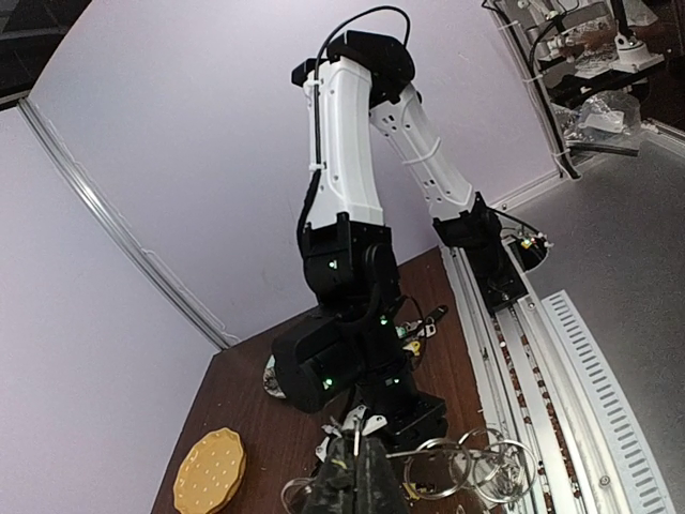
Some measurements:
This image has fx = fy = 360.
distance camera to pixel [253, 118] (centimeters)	68
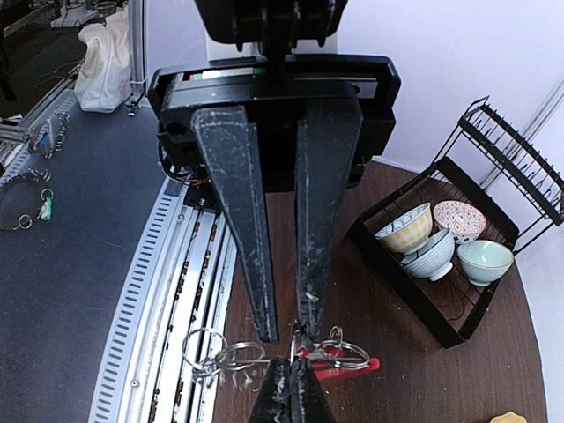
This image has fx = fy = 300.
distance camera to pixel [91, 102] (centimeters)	53
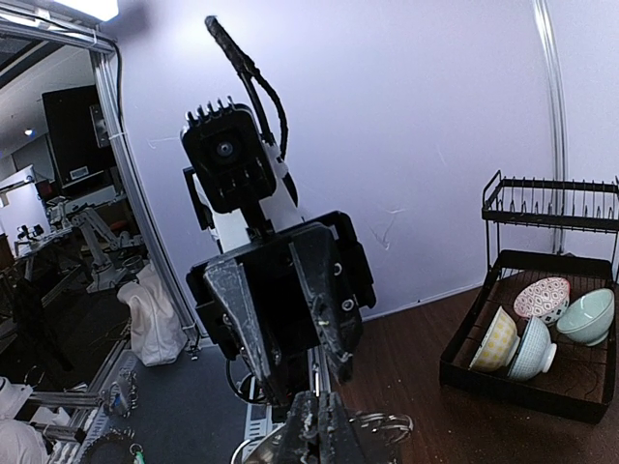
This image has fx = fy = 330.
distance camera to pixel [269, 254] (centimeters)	17
